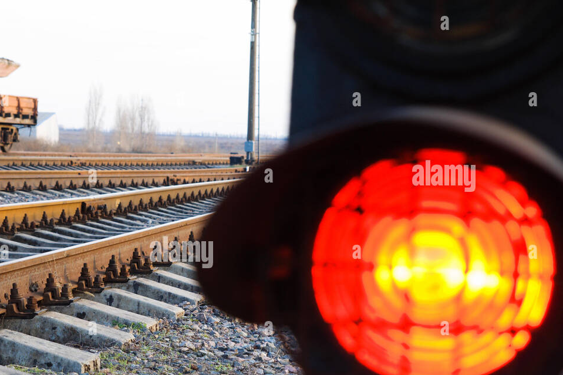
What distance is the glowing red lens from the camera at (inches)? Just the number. 41.8
